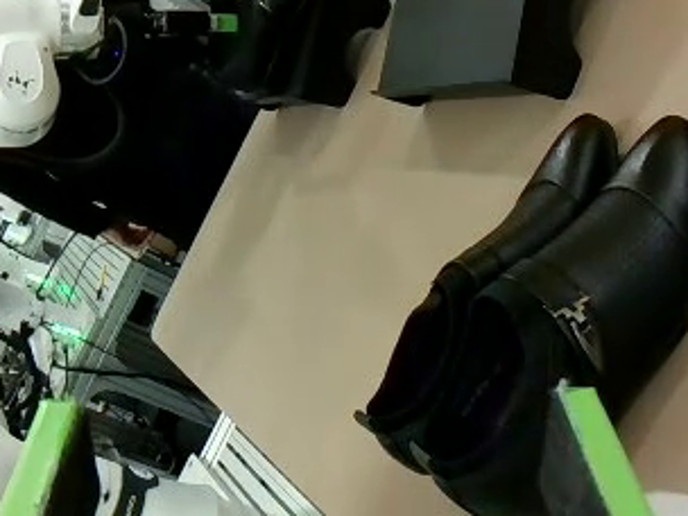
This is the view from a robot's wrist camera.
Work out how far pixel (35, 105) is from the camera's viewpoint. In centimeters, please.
About 89.9 cm
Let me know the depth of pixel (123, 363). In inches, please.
About 86.7 in
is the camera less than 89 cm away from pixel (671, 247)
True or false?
True
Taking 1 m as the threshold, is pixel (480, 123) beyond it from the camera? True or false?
False
